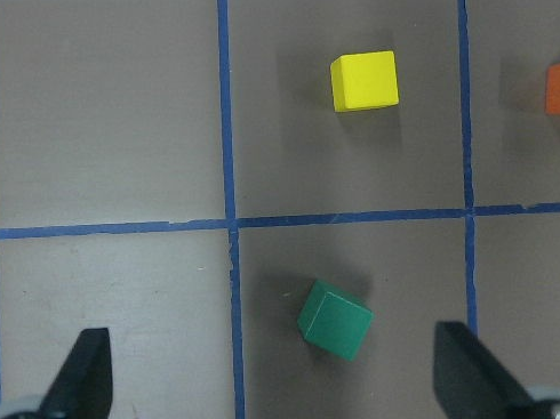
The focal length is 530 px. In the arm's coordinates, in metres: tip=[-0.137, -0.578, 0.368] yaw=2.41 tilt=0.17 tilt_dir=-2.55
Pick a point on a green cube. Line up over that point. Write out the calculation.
Green cube: pixel (334, 319)
Where the gripper would land: (227, 223)
Offset right in the image ~ 0.093 m
Offset up in the image ~ -0.084 m
Image right, in the arm's axes = (cos(yaw), sin(yaw)) = (cos(2.41), sin(2.41)) = (-0.744, 0.668)
Image up, in the arm's axes = (-sin(yaw), cos(yaw)) = (-0.668, -0.744)
Move = offset right * image right + offset up * image up = 0.093 * (-0.744, 0.668) + (-0.084) * (-0.668, -0.744) = (-0.013, 0.125) m
Target = tip + move = (-0.137, -0.578) + (-0.013, 0.125) = (-0.150, -0.453) m
Distance to move = sqrt((-0.013)**2 + 0.125**2) = 0.126 m
Already lined up (within 0.02 m)? 0.126 >= 0.02, so no
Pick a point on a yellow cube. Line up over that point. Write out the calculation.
Yellow cube: pixel (362, 77)
Where the gripper would land: (227, 223)
Offset right in the image ~ 0.123 m
Offset up in the image ~ 0.136 m
Image right, in the arm's axes = (cos(yaw), sin(yaw)) = (cos(2.41), sin(2.41)) = (-0.744, 0.668)
Image up, in the arm's axes = (-sin(yaw), cos(yaw)) = (-0.668, -0.744)
Move = offset right * image right + offset up * image up = 0.123 * (-0.744, 0.668) + 0.136 * (-0.668, -0.744) = (-0.182, -0.019) m
Target = tip + move = (-0.137, -0.578) + (-0.182, -0.019) = (-0.319, -0.597) m
Distance to move = sqrt((-0.182)**2 + (-0.019)**2) = 0.183 m
Already lined up (within 0.02 m)? 0.183 >= 0.02, so no
